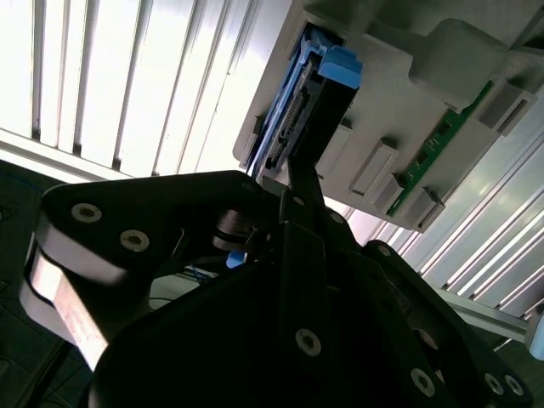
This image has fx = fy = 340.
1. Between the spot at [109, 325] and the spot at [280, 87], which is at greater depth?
The spot at [280, 87].
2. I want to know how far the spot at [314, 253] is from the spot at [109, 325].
Around 5.2 cm.
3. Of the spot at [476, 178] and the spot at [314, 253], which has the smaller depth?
The spot at [314, 253].
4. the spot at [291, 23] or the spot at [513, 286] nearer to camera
The spot at [291, 23].
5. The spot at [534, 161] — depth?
Around 30.9 cm.
